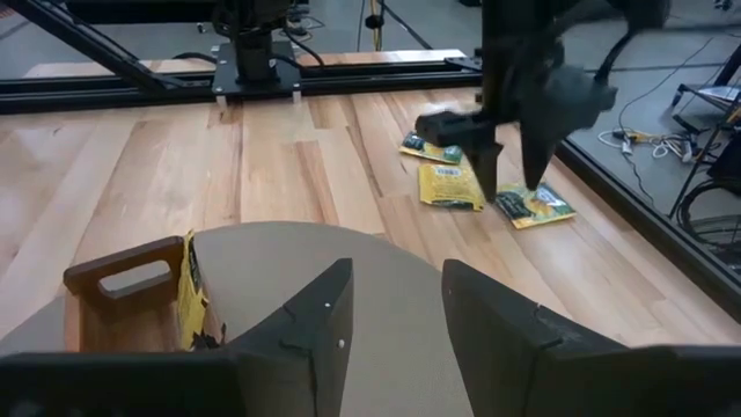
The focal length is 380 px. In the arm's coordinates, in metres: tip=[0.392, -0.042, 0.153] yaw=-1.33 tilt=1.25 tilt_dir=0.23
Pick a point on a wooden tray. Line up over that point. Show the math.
Wooden tray: at (122, 320)
Going straight down, the gripper lands: below the image
Gap right in the image ≈ -0.177 m
Gap up in the image ≈ 0.080 m
Image right, in the arm's axes = (cos(yaw), sin(yaw)) = (cos(-1.33), sin(-1.33)) = (0.238, -0.971)
Image up, in the arm's axes = (-sin(yaw), cos(yaw)) = (0.971, 0.238)
Move = gap right × image right + gap up × image up = -0.177 × (0.238, -0.971) + 0.080 × (0.971, 0.238) = (0.036, 0.191) m
New position = tip + move = (0.392, -0.042) + (0.036, 0.191) = (0.428, 0.149) m
Length of the move = √(0.036² + 0.191²) = 0.194 m
Lined up before the move (within 0.02 m)? 0.194 ≥ 0.02, so no
